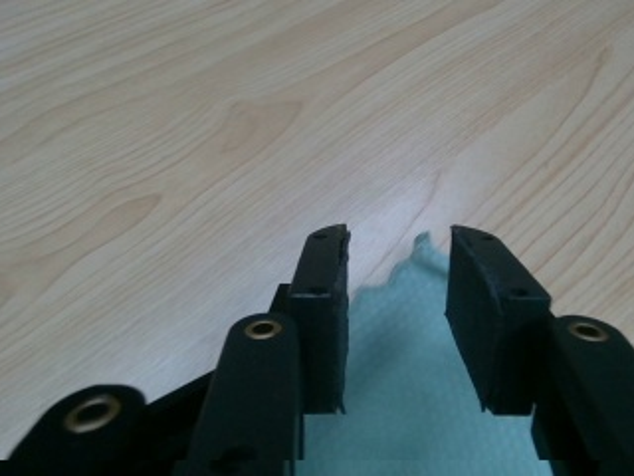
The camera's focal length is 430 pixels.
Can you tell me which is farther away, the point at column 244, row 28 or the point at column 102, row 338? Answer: The point at column 244, row 28 is deeper.
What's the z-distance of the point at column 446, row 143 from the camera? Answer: That's 16.7 cm.
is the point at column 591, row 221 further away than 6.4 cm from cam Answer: Yes.
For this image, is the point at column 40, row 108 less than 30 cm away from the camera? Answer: Yes.
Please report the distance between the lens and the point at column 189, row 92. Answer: Around 18.5 cm.
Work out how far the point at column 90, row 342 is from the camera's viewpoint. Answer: Depth: 13.7 cm.
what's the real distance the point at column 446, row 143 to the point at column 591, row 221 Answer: About 6.1 cm, straight-line.
